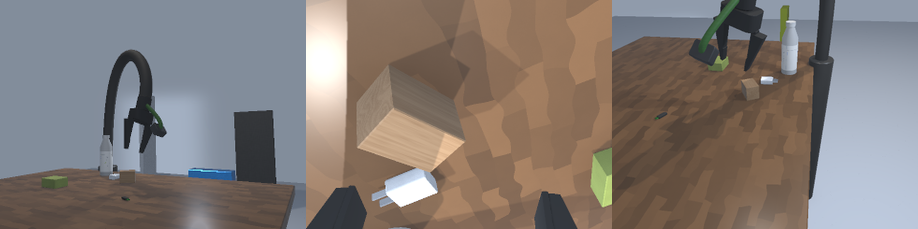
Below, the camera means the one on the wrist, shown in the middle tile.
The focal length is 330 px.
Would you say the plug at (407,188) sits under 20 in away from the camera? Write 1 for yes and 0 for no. 1
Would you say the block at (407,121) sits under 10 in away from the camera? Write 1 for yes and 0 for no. 1
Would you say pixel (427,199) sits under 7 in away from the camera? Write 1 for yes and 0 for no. 0
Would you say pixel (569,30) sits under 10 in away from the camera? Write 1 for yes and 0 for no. 1
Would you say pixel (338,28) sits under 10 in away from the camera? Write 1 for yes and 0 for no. 1
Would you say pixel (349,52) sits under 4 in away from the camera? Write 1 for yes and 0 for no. 0
